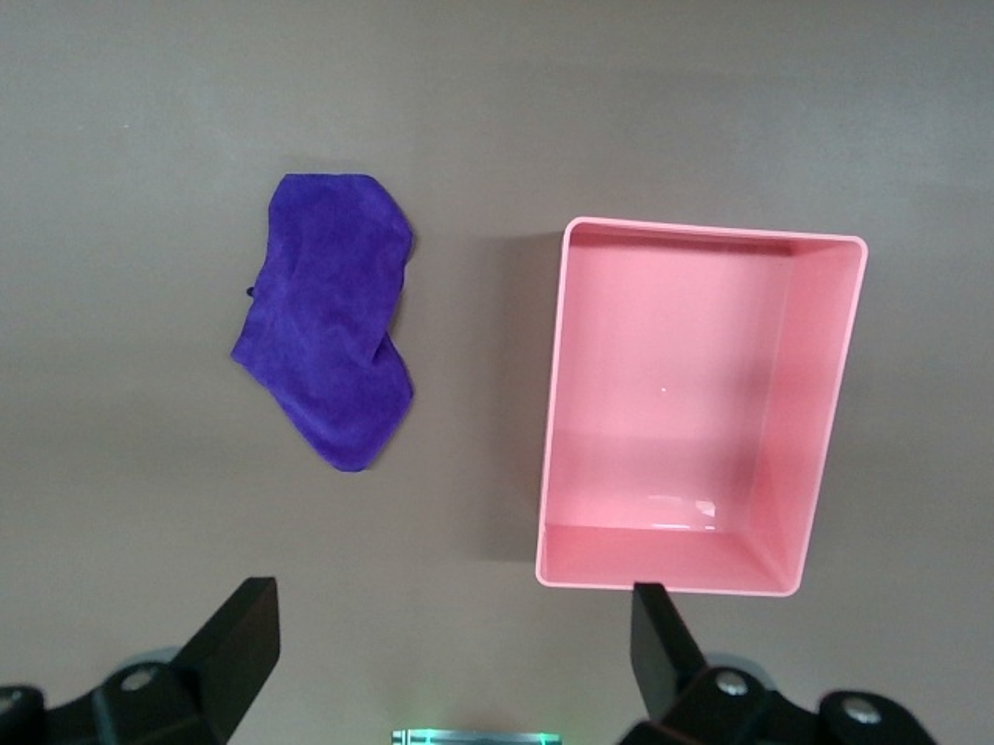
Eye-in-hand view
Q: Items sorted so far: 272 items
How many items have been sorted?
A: 272 items have been sorted so far.
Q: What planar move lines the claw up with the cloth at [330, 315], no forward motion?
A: It needs 145 millimetres to the left and 68 millimetres up.
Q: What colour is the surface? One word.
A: Grey
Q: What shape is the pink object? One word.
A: Rectangular
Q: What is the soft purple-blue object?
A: It is a folded cloth.
